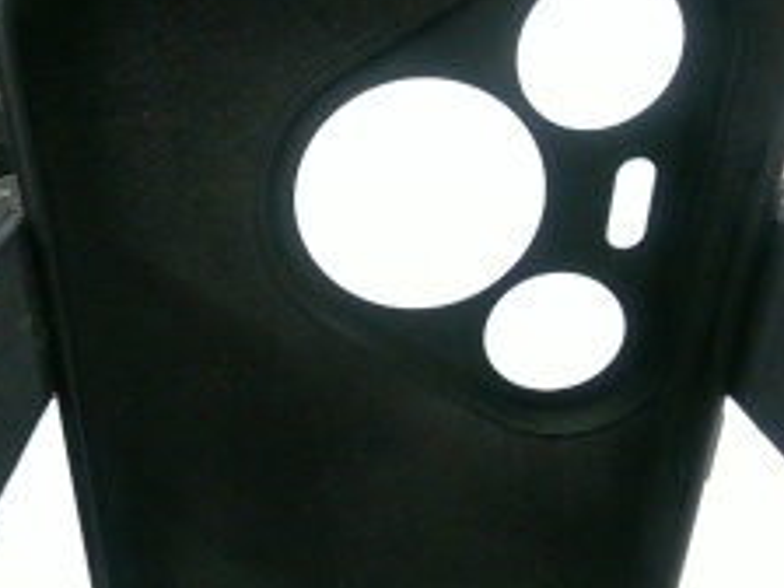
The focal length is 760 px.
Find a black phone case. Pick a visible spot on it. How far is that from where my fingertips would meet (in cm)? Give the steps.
Where the fingertips would meet: pixel (384, 267), depth ≈ 11.2 cm
Black phone case: pixel (344, 495), depth ≈ 9.6 cm
Forward = object depth − fingertip depth = 9.6 − 11.2 = -1.6 cm
Right of the fingertips ≈ -0.6 cm
Down from the fingertips ≈ 2.8 cm
Total distance = √(forward² + right² + down²) = √((-1.6)² + (-0.6)² + 2.8²) = 3.3 cm
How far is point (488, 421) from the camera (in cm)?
9.2
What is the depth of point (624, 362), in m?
0.091
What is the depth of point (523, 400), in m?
0.091
